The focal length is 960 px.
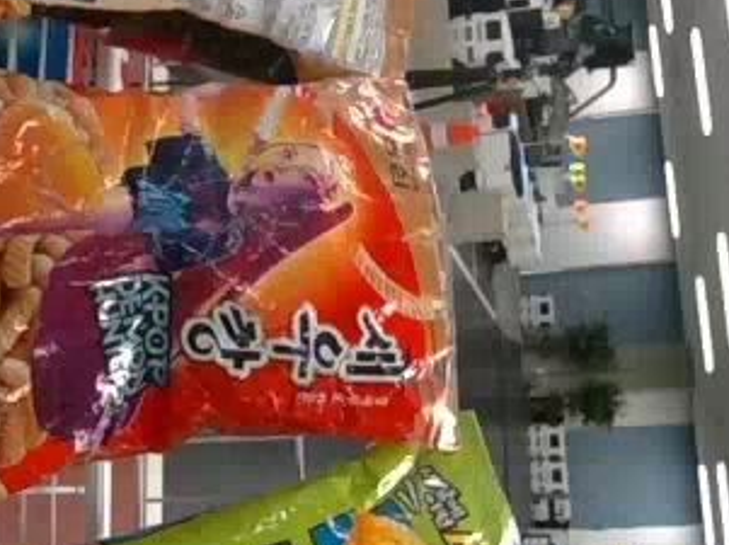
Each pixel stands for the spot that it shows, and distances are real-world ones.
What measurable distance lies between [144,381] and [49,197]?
7.7cm

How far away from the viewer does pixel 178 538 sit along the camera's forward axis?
0.348m

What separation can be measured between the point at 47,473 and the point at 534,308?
710.1 centimetres

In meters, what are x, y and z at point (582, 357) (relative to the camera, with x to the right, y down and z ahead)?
(1.622, 0.635, 7.165)

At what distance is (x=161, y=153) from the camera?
37.9 cm

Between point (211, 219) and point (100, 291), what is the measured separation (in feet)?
0.164

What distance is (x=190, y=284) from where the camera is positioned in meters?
0.357

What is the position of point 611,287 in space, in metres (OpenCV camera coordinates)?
(1.833, 0.109, 7.142)

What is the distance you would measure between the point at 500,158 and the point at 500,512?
237.23 inches

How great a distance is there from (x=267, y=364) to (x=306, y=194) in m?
0.069

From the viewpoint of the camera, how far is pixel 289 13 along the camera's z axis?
0.411 meters

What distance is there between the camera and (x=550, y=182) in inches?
284.27

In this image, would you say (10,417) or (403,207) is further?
(403,207)

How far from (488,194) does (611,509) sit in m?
2.520

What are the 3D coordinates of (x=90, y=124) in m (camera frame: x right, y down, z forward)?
(-0.106, -0.057, 0.368)

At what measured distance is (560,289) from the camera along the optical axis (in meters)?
7.239

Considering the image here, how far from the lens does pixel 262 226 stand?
367 mm

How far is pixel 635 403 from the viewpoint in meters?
7.021

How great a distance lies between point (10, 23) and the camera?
17.23 inches
